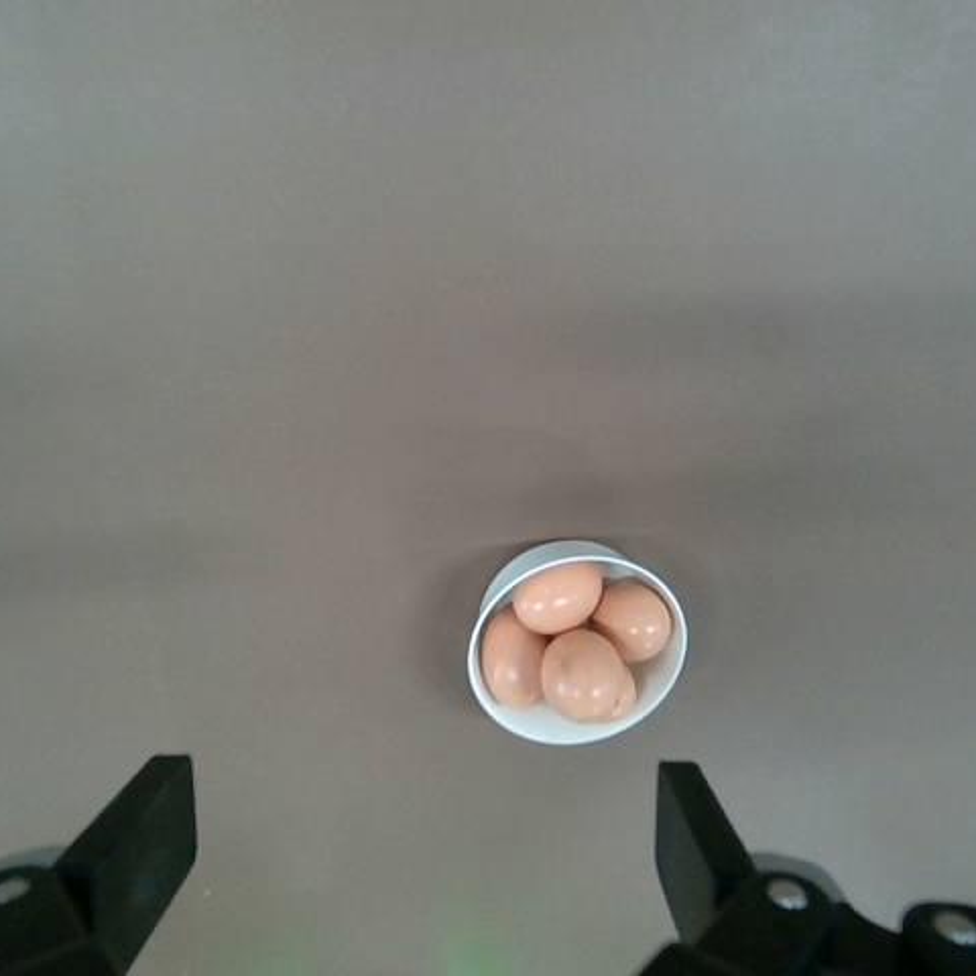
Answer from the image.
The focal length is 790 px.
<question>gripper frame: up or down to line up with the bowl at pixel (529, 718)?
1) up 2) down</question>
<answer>2</answer>
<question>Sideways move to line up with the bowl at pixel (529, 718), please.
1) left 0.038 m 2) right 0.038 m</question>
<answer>2</answer>
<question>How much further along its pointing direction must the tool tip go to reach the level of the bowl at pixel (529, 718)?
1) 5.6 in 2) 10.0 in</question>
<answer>2</answer>
